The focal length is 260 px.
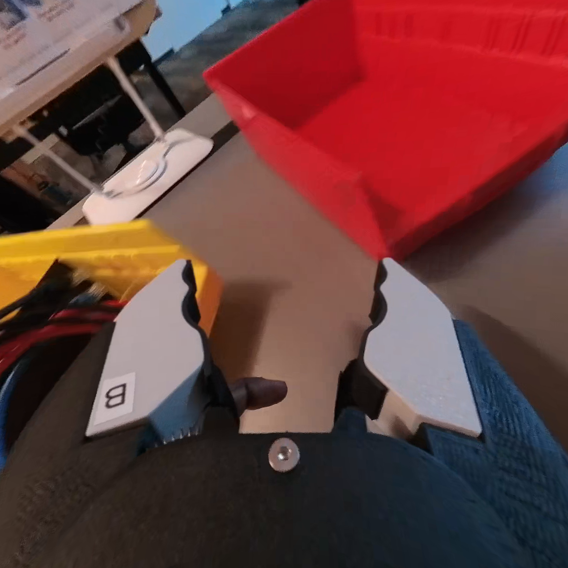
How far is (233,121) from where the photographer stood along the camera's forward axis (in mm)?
433

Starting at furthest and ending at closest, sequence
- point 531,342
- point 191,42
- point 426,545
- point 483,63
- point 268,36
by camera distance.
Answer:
point 191,42, point 268,36, point 483,63, point 531,342, point 426,545

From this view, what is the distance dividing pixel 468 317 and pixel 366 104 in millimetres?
296

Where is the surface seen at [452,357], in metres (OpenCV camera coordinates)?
(0.047, 0.020, 0.073)

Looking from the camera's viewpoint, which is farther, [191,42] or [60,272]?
[191,42]

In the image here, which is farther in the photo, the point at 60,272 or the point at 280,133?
the point at 60,272

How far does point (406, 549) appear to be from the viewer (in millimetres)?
40

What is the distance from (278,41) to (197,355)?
1.210ft

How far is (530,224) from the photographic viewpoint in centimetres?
18.8

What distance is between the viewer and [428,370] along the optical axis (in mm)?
70

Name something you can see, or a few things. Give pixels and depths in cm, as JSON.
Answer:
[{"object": "yellow bin", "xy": [87, 251], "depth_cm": 22.1}, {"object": "table", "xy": [278, 221], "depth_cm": 28.1}, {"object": "red bin", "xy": [429, 127], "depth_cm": 26.7}]

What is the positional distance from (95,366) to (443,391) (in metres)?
0.091

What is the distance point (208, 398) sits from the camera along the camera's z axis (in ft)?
0.246

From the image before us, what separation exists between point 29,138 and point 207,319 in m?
0.357

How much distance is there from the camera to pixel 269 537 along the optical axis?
41mm

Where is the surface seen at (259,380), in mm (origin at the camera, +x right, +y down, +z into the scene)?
(-15, 59, 164)

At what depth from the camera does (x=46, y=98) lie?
29.7 centimetres

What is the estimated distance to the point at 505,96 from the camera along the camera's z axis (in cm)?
22.7
